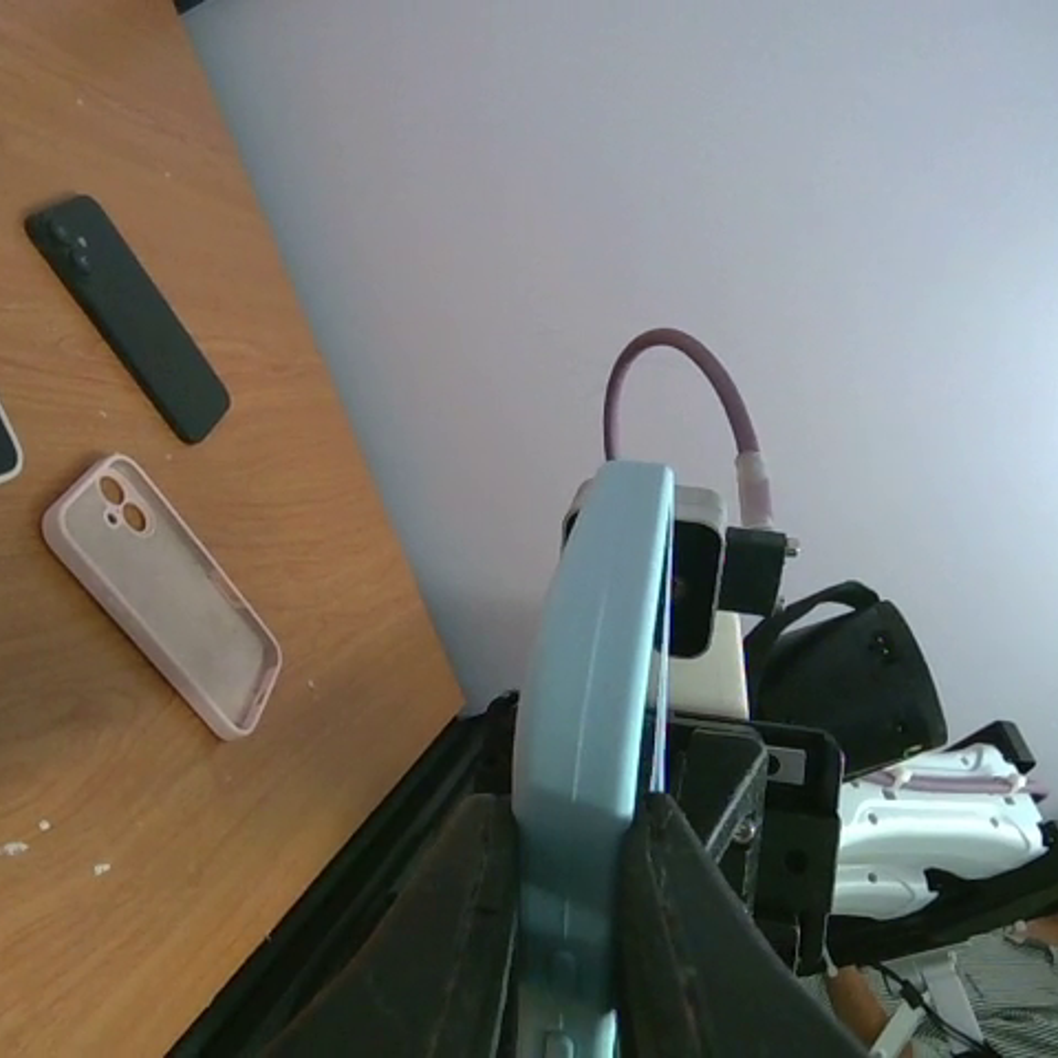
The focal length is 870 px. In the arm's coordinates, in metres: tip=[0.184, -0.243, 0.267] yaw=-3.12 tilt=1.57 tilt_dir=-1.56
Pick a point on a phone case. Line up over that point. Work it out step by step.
Phone case: pixel (598, 660)
Spot straight below the gripper: left of the image
Error right in the image ≈ -0.021 m, after correcting for the viewing angle (in raw pixels, the point is right of the landing spot)
Error up in the image ≈ 0.000 m
Image right, in the arm's axes = (cos(yaw), sin(yaw)) = (cos(-3.12), sin(-3.12)) = (-1.000, -0.022)
Image up, in the arm's axes = (-sin(yaw), cos(yaw)) = (0.022, -1.000)
Move = error right × image right + error up × image up = -0.021 × (-1.000, -0.022) + 0.000 × (0.022, -1.000) = (0.021, 0.000) m
New position = tip + move = (0.184, -0.243) + (0.021, 0.000) = (0.205, -0.243) m
Distance to move = √(0.021² + 0.000²) = 0.021 m
Lined up before moving (within 0.02 m)? 0.021 ≥ 0.02, so no
